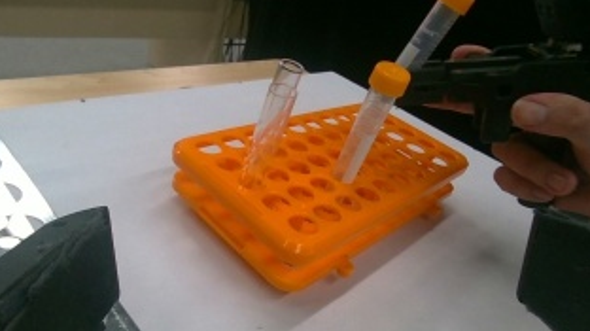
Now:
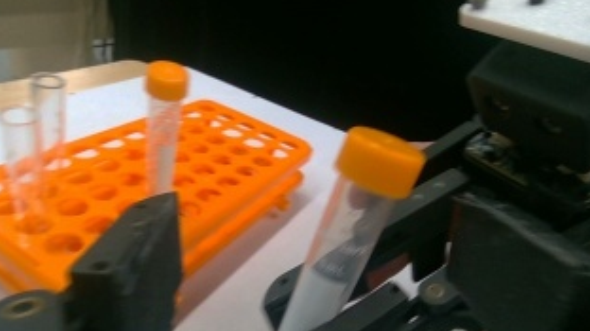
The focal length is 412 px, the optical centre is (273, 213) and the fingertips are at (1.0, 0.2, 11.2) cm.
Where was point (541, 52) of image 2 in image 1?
out of view
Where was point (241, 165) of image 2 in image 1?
[407, 166]
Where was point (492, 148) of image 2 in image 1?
out of view
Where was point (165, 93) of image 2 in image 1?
[387, 89]
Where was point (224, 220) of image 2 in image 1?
[394, 211]
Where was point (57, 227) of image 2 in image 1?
[268, 188]
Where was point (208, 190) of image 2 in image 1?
[383, 181]
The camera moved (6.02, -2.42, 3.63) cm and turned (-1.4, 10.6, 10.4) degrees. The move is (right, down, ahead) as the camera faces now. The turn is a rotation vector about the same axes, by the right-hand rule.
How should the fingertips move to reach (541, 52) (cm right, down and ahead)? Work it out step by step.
Same point in image 1: out of view, so can't triangulate
Estimated depth ≈ 12.4 cm
Right of the camera = (x - centre x) · depth / focal length = (541 - 273) · 12.4 / 412 = 8.1 cm
Down from the camera = (y - centre y) · depth / focal length = (52 - 213) · 12.4 / 412 = -4.8 cm
From the fingertips = (right, down, depth) - fingertips = (8.1, -4.8, 12.4) - (1.0, 0.2, 11.2) = (7.1, -5.0, 1.2) cm
Between the fingers? no
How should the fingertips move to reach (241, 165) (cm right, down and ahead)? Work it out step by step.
Same point in image 1: (407, 166)
Lens distortion: small
With the camera's turn undone = (407, 166) rotated by (1.4, -10.6, -10.4) degrees = (316, 142)
Disparity in x = 316 - 241 = 75 px
Pixels from centre = 316 - 273 = 43 px
Depth = (focal length · move right - pixels from centre · move ahead) / disparity = (412 · 6.02 - 43 · 3.63) / 75 = (2480.24 - 156.09) / 75 = 2324.15 / 75 = 31.0 cm
Right of the camera = (x - centre x) · depth / focal length = (241 - 273) · 31.0 / 412 = -2.4 cm
Down from the camera = (y - centre y) · depth / focal length = (165 - 213) · 31.0 / 412 = -3.6 cm
From the fingertips = (right, down, depth) - fingertips = (-2.4, -3.6, 31.0) - (1.0, 0.2, 11.2) = (-3.4, -3.8, 19.8) cm
Between the fingers? no
